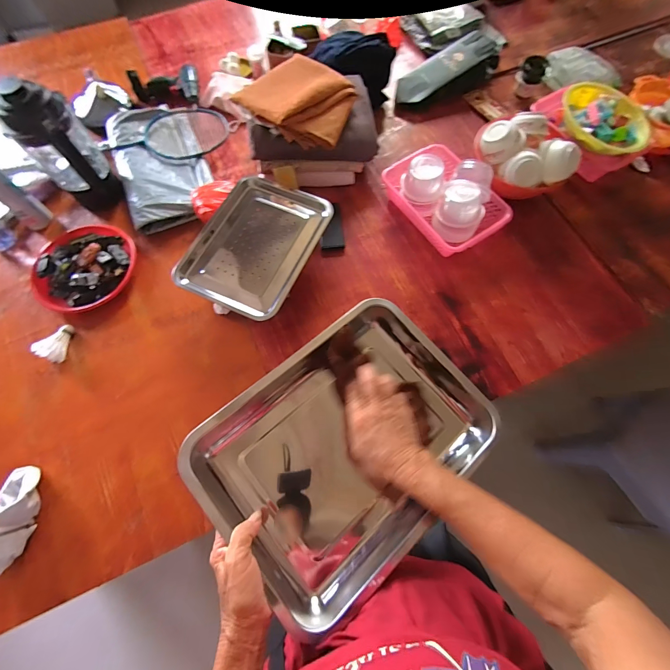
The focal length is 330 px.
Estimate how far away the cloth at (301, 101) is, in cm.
83.4
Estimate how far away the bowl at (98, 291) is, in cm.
83.7
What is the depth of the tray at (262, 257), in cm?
78.5
